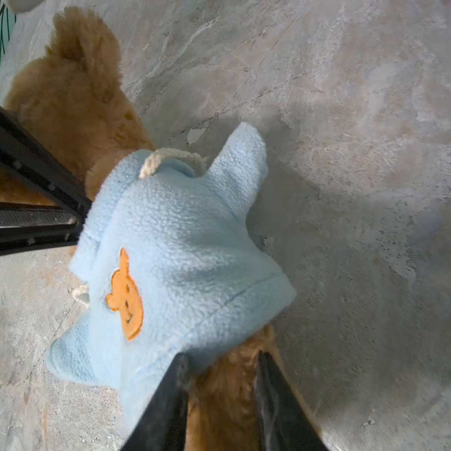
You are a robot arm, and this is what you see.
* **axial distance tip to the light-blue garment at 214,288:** 0.4 in
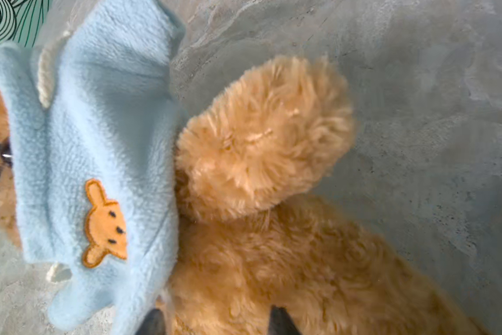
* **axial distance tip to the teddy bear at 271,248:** 1.4 in
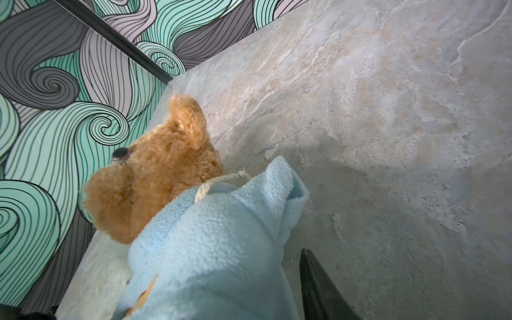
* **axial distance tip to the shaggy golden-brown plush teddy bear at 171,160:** 2.9 in
